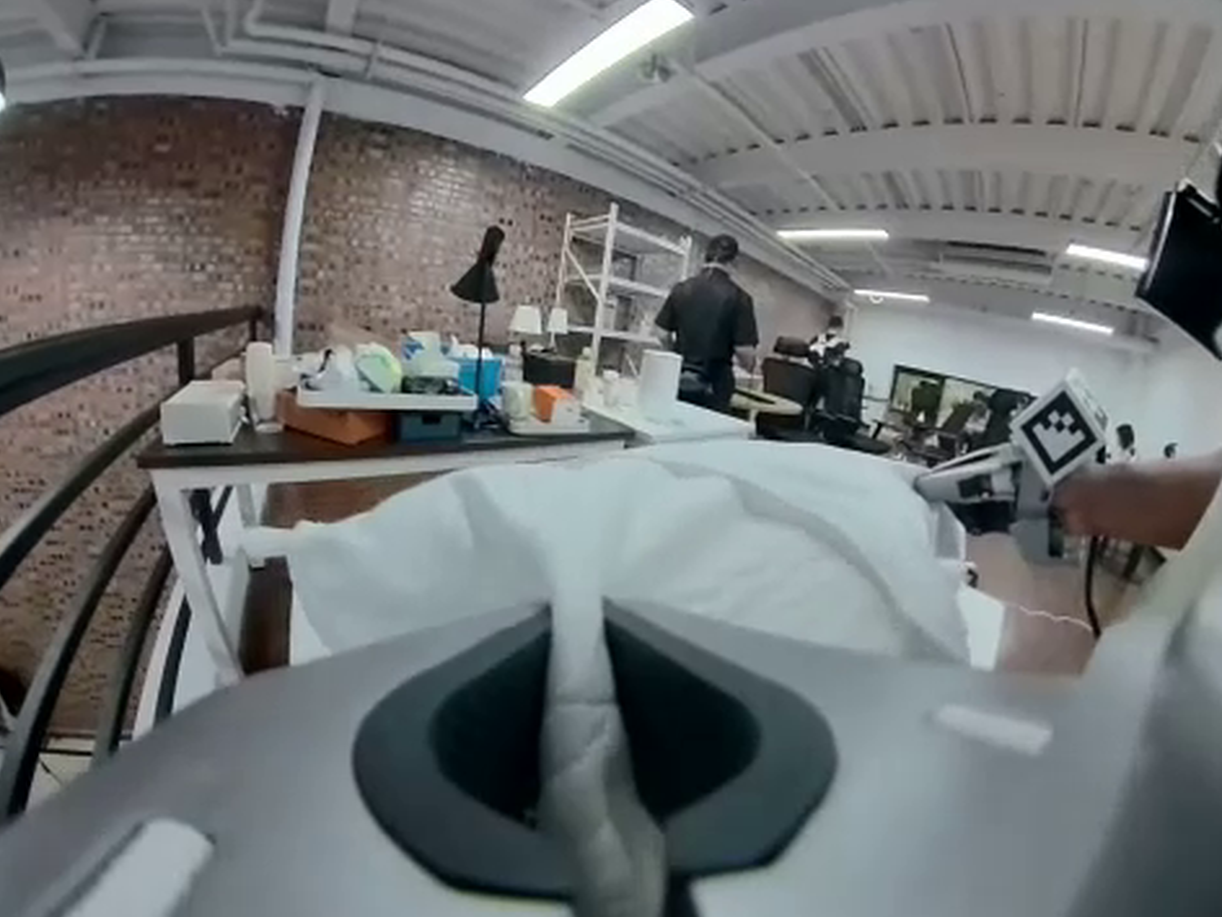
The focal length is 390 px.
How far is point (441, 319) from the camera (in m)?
2.93
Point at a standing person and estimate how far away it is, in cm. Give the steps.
Pixel: (708, 312)
Opposite edges: (670, 337), (755, 314)
Size in pixels = √((755 - 670)² + (337 - 314)²) = 88 px
Actual size ≈ 43.0 cm
Distance = focal length × actual size / size in pixels = 390 × 43.0 / 88 = 190.6 cm
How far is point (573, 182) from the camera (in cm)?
325.0
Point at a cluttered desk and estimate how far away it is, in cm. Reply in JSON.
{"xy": [379, 405], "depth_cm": 75.0}
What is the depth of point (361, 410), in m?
0.76
